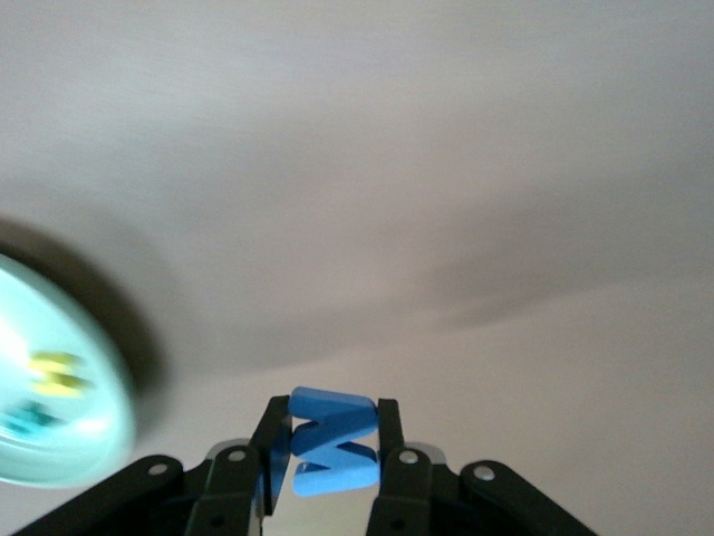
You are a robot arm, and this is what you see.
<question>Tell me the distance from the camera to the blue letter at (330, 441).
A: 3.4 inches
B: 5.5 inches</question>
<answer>B</answer>
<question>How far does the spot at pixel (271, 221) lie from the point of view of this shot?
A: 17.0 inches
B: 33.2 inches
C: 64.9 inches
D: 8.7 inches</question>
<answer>D</answer>
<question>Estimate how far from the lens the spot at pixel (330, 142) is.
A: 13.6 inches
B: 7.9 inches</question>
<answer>B</answer>
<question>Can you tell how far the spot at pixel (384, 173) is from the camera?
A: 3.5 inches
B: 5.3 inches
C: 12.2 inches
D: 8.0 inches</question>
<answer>D</answer>
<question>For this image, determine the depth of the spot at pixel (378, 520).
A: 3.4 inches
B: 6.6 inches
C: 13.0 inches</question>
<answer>A</answer>
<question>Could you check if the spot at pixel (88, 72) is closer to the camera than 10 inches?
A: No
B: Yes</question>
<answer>B</answer>
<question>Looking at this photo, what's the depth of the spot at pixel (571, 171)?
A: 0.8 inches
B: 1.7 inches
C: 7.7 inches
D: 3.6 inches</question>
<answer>C</answer>
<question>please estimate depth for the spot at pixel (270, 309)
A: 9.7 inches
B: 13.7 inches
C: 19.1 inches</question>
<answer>A</answer>
